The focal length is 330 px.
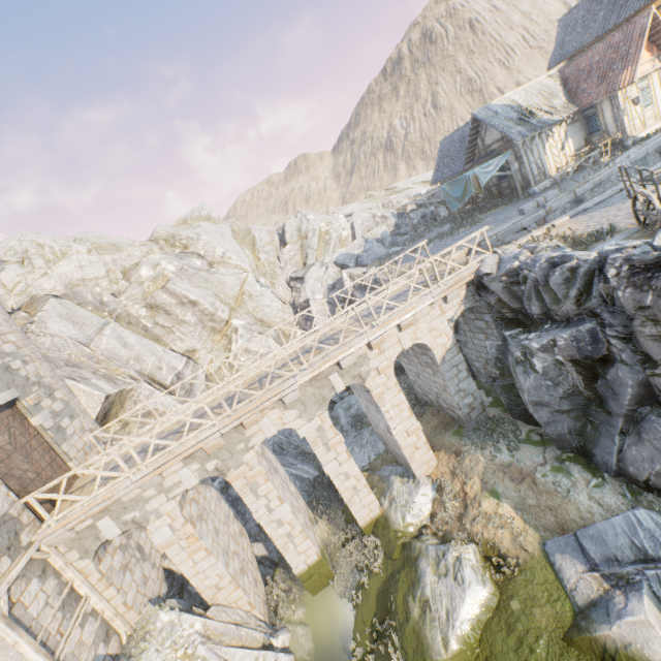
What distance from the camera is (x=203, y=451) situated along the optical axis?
11.3 m

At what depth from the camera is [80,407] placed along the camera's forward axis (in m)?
15.5

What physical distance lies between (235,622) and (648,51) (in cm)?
3570

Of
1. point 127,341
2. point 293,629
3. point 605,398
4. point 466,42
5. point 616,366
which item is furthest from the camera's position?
point 466,42

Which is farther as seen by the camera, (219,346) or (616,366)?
(219,346)

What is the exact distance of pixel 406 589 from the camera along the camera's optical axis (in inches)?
418

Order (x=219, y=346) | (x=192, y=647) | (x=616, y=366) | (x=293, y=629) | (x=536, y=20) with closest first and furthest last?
(x=616, y=366), (x=192, y=647), (x=293, y=629), (x=219, y=346), (x=536, y=20)

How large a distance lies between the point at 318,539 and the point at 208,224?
93.5ft

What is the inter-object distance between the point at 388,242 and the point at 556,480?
85.0 ft

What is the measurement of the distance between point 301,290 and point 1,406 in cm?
2105

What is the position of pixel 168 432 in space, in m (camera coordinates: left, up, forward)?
(6.45, -4.06, 13.19)

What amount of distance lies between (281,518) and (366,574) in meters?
3.73

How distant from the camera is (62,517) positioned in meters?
10.3

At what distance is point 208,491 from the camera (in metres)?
14.5

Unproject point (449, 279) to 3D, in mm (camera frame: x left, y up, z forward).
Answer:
(-4746, 2034, 13148)

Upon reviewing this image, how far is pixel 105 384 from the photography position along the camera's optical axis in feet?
59.7

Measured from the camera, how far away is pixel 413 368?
16.2 metres

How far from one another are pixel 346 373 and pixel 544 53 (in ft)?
298

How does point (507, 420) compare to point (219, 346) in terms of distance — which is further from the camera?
point (219, 346)

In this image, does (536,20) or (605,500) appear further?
(536,20)

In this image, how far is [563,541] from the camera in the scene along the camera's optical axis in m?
9.53

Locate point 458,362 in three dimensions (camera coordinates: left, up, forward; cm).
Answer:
(-527, -130, 1366)

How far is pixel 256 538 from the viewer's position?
52.1 ft
